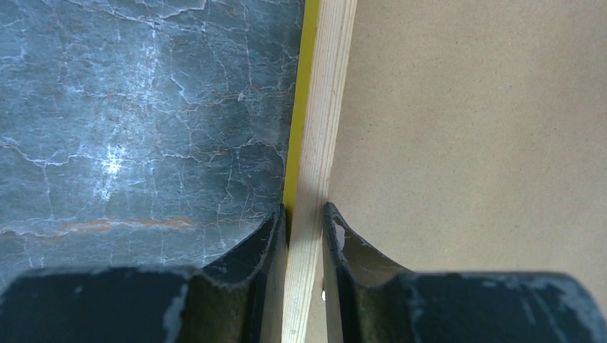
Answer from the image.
How far away does the point at (101, 104) sit from the point where this was shot in cm?
11.9
The point at (230, 174) is less than 7 cm from camera, true? True or false?
False
Judging from the image, how far is the point at (582, 34) from the point at (259, 63) in cm?
17.1
